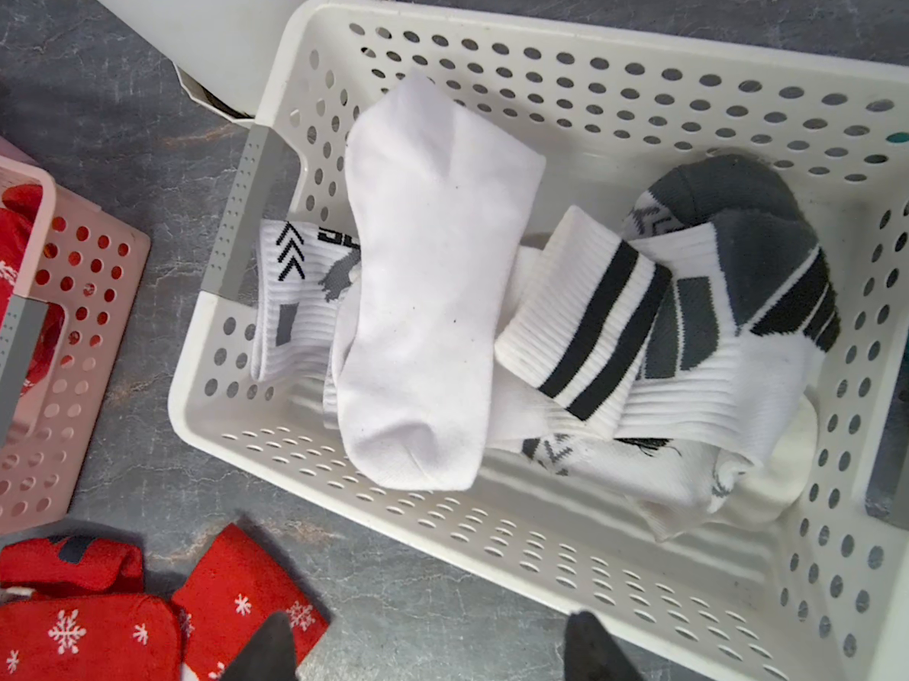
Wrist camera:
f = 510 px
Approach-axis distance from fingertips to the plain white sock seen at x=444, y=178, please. 17.7 centimeters
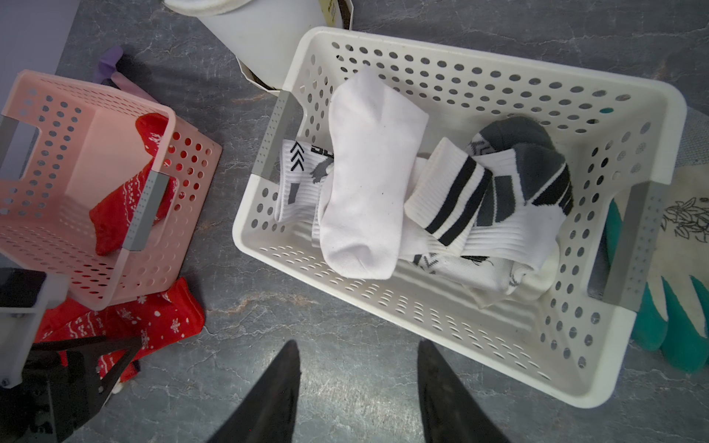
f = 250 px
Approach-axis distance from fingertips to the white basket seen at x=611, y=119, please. 15.0 centimeters
